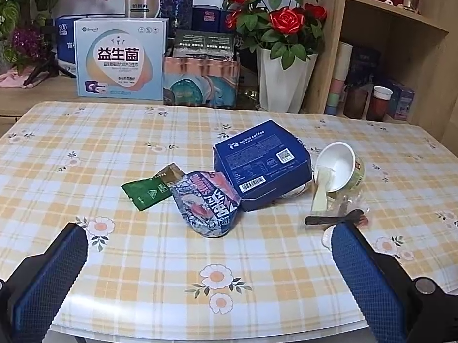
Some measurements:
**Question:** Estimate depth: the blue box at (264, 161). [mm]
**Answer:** 471 mm

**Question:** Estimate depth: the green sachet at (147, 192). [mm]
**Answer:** 453 mm

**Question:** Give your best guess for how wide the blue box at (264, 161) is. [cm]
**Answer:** 13 cm

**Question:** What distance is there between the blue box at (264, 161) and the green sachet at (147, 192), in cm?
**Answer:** 19 cm

